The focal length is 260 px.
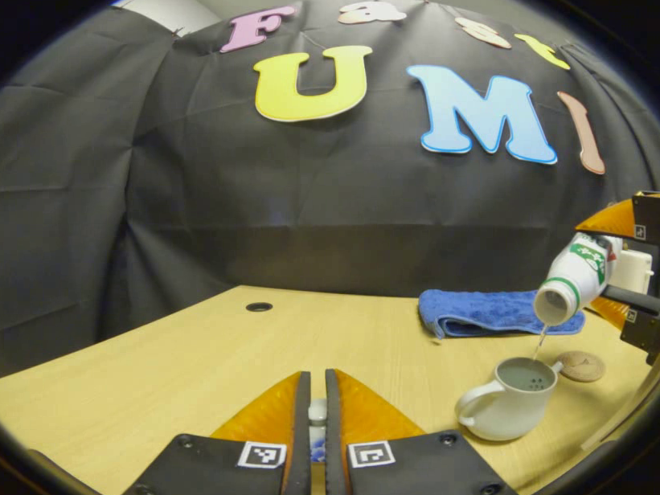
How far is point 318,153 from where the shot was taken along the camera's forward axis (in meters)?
0.611

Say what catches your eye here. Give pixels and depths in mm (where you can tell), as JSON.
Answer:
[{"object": "folded blue cloth", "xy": [489, 312], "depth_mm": 389}, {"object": "round cork coaster", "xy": [582, 365]}, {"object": "white water bottle", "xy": [571, 280]}, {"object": "wooden table", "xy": [185, 369], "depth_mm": 274}, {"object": "small white teapot lid", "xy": [318, 412], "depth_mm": 89}]

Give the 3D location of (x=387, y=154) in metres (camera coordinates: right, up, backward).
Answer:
(0.139, 0.255, -0.584)

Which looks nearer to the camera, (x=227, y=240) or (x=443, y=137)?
(x=443, y=137)

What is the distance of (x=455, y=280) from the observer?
588 mm

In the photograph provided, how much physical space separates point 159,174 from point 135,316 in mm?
527

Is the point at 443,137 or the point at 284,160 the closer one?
the point at 443,137

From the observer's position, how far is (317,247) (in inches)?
25.77

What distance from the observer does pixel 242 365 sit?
11.92 inches

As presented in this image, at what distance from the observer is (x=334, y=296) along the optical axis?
2.173 ft

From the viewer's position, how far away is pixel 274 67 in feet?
1.990

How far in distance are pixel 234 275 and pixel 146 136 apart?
1.993 feet

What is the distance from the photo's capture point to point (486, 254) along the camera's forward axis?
55.5cm

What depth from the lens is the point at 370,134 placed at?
58.4cm

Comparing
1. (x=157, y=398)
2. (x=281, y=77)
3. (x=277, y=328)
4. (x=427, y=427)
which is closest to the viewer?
(x=427, y=427)

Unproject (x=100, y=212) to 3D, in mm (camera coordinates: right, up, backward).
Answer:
(-651, 129, -522)

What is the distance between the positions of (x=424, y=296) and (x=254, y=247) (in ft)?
1.517

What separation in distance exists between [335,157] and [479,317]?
507mm
